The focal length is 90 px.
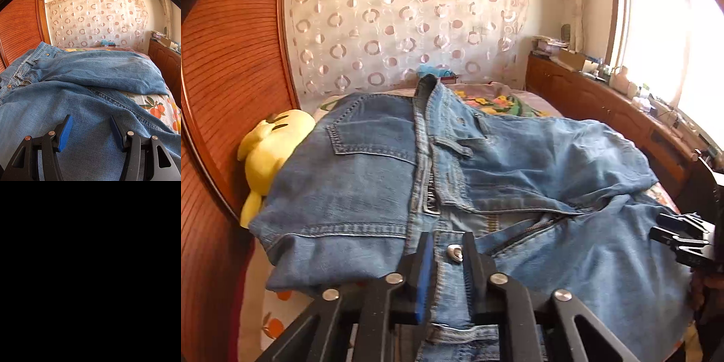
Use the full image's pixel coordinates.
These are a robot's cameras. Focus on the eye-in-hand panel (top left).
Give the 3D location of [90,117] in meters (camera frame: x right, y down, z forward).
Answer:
(0.000, 0.039, 0.123)

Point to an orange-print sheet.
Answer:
(154, 105)

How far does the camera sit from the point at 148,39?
1.414 m

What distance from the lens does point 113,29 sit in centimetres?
151.3

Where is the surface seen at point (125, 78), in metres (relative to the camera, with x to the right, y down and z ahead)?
(0.070, -0.024, 0.164)

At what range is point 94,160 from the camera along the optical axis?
0.083 metres

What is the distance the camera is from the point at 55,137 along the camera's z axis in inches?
2.75

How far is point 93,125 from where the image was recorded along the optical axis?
0.116 m

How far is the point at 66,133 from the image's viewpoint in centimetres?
8.4

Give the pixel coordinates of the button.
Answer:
[9, 86]

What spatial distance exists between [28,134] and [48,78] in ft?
0.480

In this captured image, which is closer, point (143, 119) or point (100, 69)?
point (143, 119)

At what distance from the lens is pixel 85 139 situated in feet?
0.338

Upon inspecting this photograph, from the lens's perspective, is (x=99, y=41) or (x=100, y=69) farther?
(x=99, y=41)

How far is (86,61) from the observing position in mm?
223

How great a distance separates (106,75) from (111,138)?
0.396 ft

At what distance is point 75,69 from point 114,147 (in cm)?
16.7

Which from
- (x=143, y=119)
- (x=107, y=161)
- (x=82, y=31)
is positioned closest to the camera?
(x=107, y=161)

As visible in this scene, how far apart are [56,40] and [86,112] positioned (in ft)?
7.686
